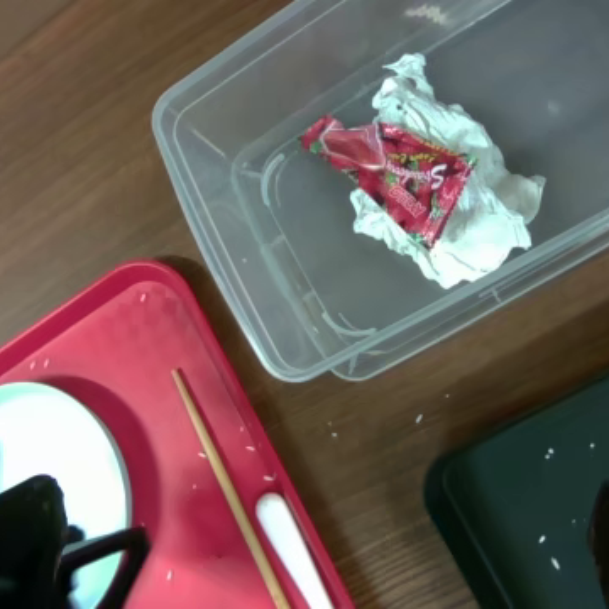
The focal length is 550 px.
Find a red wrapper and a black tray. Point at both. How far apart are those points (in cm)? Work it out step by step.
Red wrapper: pixel (391, 170), depth ≈ 33.8 cm
Black tray: pixel (552, 491), depth ≈ 32.7 cm
Gap across the image ≈ 21.7 cm
Depth gap = 33.8 − 32.7 = 1.1 cm
Straight-line distance = √(gap across the image² + depth gap²) = √(21.7² + 1.1²) = 21.7 cm
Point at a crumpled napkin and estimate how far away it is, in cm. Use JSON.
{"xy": [484, 229], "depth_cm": 31.6}
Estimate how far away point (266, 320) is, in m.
0.300
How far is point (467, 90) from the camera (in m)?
0.368
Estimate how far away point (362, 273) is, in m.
0.371
